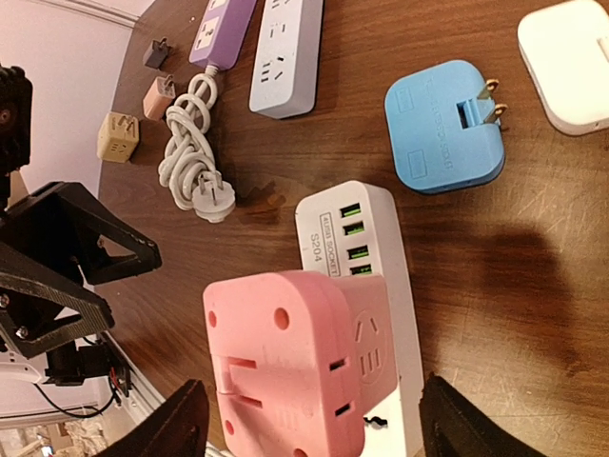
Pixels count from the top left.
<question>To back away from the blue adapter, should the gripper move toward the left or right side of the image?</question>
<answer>Left</answer>
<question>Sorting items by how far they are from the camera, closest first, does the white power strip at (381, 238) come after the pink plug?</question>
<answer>Yes</answer>
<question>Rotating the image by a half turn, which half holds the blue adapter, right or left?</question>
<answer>Left</answer>
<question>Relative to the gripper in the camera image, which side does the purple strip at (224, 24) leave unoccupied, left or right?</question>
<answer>Right</answer>
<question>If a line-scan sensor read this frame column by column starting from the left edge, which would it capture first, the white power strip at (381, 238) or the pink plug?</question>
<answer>The pink plug</answer>
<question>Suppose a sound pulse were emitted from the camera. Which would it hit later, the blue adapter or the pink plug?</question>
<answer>The blue adapter</answer>
